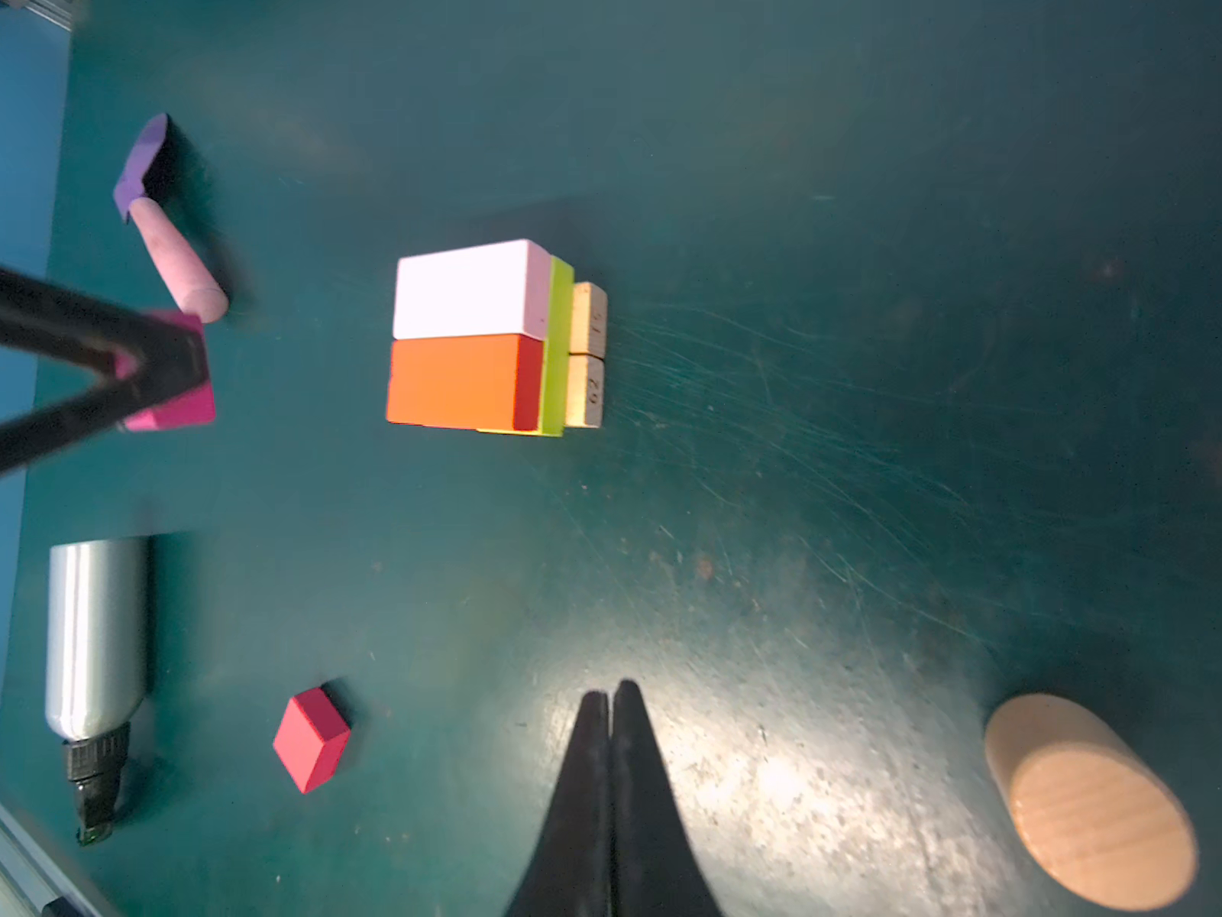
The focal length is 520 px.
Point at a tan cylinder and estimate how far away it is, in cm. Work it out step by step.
Pixel: (1090, 801)
Edge pixels: (1033, 857), (1136, 755)
Size in the image = √((1136 − 1033)² + (857 − 755)²) = 145 px
Actual size ≈ 2.9 cm
Distance = focal length × actual size ÷ size in the image = 520 × 2.9 ÷ 145 = 10.4 cm
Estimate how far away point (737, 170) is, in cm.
18.3
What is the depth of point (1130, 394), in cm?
13.1
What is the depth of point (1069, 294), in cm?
13.8
